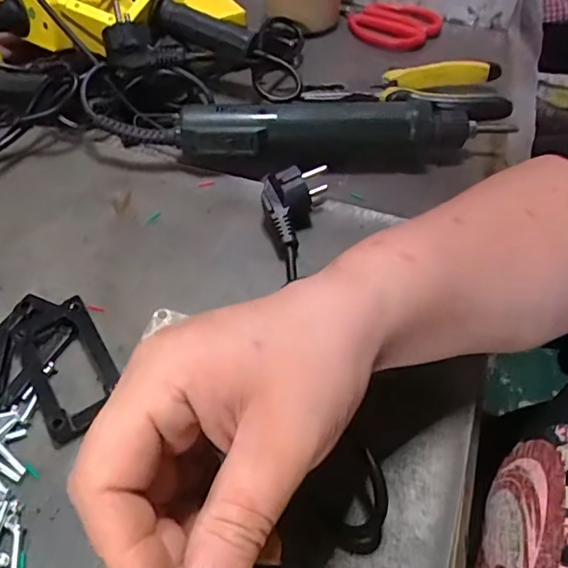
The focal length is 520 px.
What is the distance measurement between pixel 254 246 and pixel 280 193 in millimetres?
39

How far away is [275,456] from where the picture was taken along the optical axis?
0.512 ft

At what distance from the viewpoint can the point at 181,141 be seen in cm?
37.9

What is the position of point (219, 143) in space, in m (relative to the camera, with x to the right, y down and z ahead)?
(-0.046, -0.101, 0.372)

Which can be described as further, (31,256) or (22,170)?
(22,170)

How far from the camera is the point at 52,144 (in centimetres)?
42.2

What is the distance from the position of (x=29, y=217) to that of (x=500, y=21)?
1.867 feet

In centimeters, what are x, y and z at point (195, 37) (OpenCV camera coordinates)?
(-7.5, -20.8, 43.9)

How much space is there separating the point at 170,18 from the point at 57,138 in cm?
13.7

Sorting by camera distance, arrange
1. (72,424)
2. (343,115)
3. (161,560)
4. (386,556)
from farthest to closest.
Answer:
1. (343,115)
2. (72,424)
3. (386,556)
4. (161,560)

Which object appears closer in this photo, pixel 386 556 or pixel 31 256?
pixel 386 556

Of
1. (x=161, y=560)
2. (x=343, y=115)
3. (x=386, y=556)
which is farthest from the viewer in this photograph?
(x=343, y=115)

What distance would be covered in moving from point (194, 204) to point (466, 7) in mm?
438

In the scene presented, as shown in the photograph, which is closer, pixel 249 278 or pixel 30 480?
pixel 30 480

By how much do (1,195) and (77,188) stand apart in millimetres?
55

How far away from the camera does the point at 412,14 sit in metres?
0.571

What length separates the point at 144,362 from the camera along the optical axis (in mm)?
155

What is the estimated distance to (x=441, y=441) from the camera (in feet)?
0.847

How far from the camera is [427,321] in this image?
0.208 meters

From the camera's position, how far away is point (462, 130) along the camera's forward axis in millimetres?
402

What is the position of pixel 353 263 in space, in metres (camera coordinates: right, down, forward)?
(0.027, -0.008, 0.205)

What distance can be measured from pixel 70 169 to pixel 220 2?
0.782 feet

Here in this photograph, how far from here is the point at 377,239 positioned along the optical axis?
215mm
